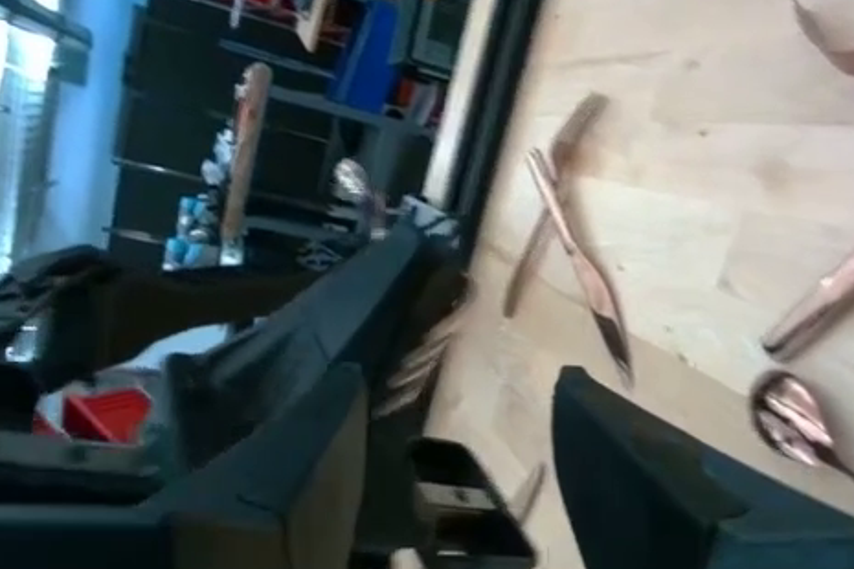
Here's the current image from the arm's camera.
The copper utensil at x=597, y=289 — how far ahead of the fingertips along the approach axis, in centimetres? 30.9 cm
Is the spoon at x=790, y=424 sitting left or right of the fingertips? right
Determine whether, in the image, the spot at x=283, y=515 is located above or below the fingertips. below
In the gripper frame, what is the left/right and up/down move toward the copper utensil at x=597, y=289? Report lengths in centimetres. right: 13.1 cm, down: 10.0 cm
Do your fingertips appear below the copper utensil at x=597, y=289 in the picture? yes
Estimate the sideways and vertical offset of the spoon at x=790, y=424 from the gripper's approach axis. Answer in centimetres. right: 17.4 cm, down: 10.5 cm
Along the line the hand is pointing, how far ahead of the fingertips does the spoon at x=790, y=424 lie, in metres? 0.144 m
